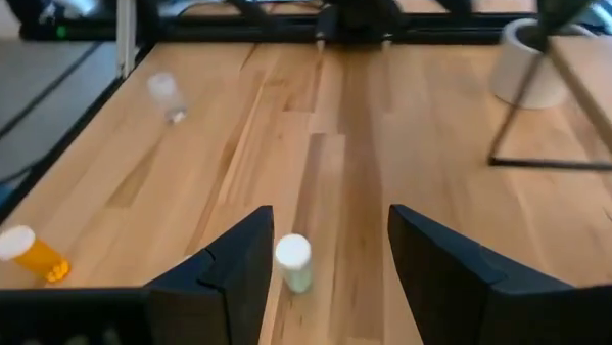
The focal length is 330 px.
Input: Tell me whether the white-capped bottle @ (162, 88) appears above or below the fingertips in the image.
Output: above
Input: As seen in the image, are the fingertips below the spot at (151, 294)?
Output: no
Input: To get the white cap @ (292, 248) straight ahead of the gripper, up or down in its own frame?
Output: down
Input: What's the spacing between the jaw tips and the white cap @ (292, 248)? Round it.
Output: about 0.14 metres
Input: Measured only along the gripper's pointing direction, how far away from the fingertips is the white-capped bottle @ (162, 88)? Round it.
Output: about 0.33 metres
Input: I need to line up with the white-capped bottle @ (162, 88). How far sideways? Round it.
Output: left 0.19 metres
